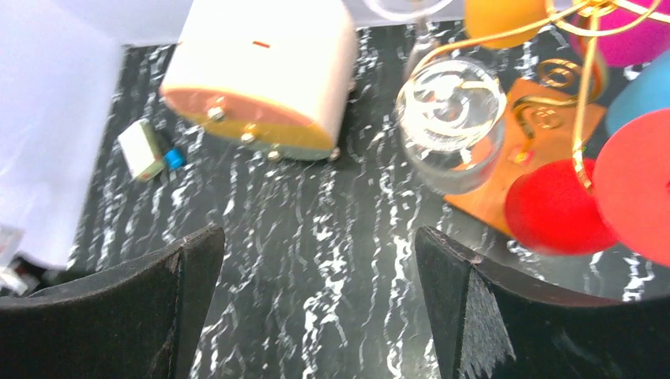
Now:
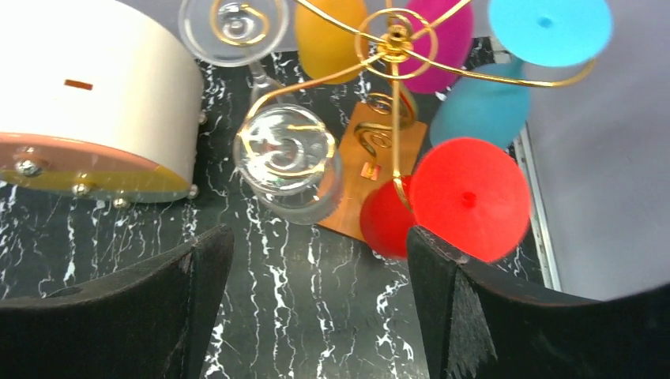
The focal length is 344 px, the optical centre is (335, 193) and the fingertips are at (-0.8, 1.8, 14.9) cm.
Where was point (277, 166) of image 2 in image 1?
[437, 121]
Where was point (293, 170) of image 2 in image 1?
[453, 128]
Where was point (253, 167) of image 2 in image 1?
[410, 121]
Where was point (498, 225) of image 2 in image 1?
out of view
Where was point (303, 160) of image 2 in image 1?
[466, 119]
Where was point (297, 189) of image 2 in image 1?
[455, 149]
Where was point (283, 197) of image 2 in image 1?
[438, 153]
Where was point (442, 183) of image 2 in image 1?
[640, 163]
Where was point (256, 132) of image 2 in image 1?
[425, 81]
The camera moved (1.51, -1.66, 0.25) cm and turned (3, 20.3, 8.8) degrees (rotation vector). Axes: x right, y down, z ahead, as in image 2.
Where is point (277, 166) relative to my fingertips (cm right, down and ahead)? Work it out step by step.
Match in image 1: (437, 121)
Lens distortion: small
Corrected for the turn = (437, 121) rotated by (-3, -20.3, -8.8) degrees = (302, 137)
Shift in y = 137 - 166 = -29 px
Pixels from centre = 137 - 193 = -56 px
Depth = (focal length * move down - pixels from centre * move ahead) / shift = (344 * (-1.66) - (-56) * 0.25) / (-29) = (-571.04 - (-14)) / (-29) = -557.04 / (-29) = 19.2 cm
Right of the camera = (x - centre x) * depth / focal length = (277 - 335) * 19.2 / 344 = -3.2 cm
Down from the camera = (y - centre y) * depth / focal length = (166 - 193) * 19.2 / 344 = -1.5 cm
From the fingertips = (right, down, depth) - fingertips = (-3.2, -1.5, 19.2) - (-0.8, 1.8, 14.9) = (-2.4, -3.3, 4.3) cm
Between the fingers? no
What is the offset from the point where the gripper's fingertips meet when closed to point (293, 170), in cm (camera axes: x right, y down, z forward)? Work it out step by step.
Match in image 1: (453, 128)
Lens distortion: small
Corrected for the turn = (453, 128) rotated by (-3, -20.3, -8.8) degrees = (318, 142)
Shift in y = 142 - 170 = -28 px
Pixels from centre = 142 - 193 = -51 px
Depth = (focal length * move down - pixels from centre * move ahead) / shift = (344 * (-1.66) - (-51) * 0.25) / (-28) = (-571.04 - (-12.75)) / (-28) = -558.29 / (-28) = 19.9 cm
Right of the camera = (x - centre x) * depth / focal length = (293 - 335) * 19.9 / 344 = -2.4 cm
Down from the camera = (y - centre y) * depth / focal length = (170 - 193) * 19.9 / 344 = -1.3 cm
From the fingertips = (right, down, depth) - fingertips = (-2.4, -1.3, 19.9) - (-0.8, 1.8, 14.9) = (-1.6, -3.1, 5.0) cm
Between the fingers? no
